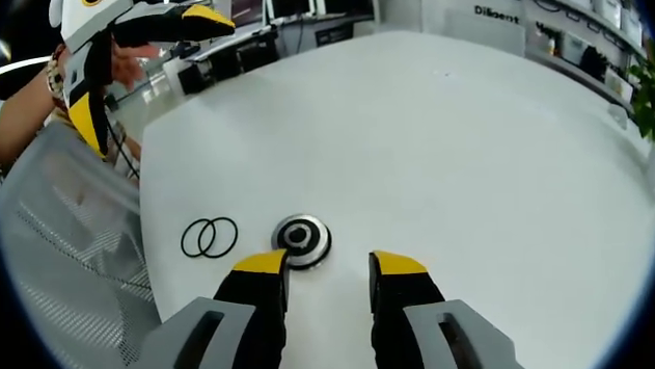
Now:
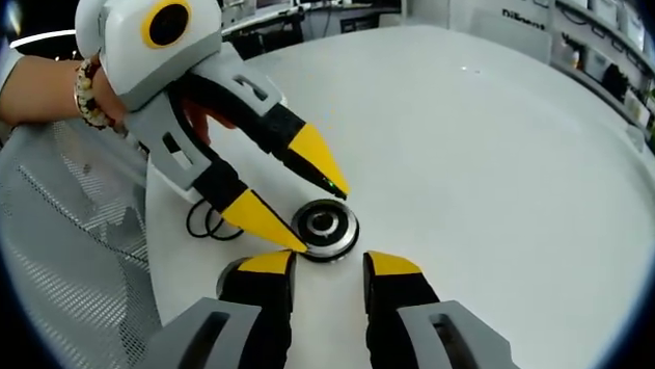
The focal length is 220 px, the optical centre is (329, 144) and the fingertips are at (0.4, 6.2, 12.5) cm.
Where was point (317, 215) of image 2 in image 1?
[292, 229]
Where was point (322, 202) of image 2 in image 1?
[296, 217]
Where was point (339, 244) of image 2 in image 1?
[313, 253]
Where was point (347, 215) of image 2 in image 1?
[318, 228]
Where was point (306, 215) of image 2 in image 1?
[283, 230]
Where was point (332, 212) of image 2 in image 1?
[305, 225]
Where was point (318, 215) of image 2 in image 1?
[293, 229]
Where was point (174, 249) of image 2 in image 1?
[172, 267]
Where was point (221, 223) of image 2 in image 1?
[212, 242]
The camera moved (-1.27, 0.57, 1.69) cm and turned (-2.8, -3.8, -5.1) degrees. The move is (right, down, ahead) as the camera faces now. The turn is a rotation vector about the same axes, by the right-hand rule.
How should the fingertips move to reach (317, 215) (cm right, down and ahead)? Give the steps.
Match in image 1: (292, 229)
Lens distortion: too large to triangulate
Depth by eye ≈ 13.3 cm
Right of the camera = (x − centre x) × depth / focal length = (317 − 329) × 13.3 / 220 = -0.7 cm
Down from the camera = (y − centre y) × depth / focal length = (215 − 144) × 13.3 / 220 = 4.3 cm
From the fingertips = (right, down, depth) − fingertips = (-0.7, 4.3, 13.3) − (0.4, 6.2, 12.5) = (-1.1, -1.9, 0.8) cm
Would the fingertips close on that exact spot? maybe
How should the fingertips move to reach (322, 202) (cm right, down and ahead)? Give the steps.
Match in image 1: (296, 217)
Lens distortion: small
Without the rotation = (296, 217) rotated by (2.8, 3.8, 5.1) degrees = (305, 202)
Parallax in x = 305 − 322 = -17 px
Pixels from centre = 305 − 329 = -24 px
Depth = (focal length × move right − pixels from centre × move ahead) / parallax = (220 × (-1.27) − (-24) × 1.69) / (-17) = (-279.4 − (-40.56)) / (-17) = -238.84 / (-17) = 14.0 cm
Right of the camera = (x − centre x) × depth / focal length = (322 − 329) × 14.0 / 220 = -0.4 cm
Down from the camera = (y − centre y) × depth / focal length = (202 − 144) × 14.0 / 220 = 3.7 cm
From the fingertips = (right, down, depth) − fingertips = (-0.4, 3.7, 14.0) − (0.4, 6.2, 12.5) = (-0.8, -2.5, 1.5) cm
Would the fingertips close on that exact spot? no
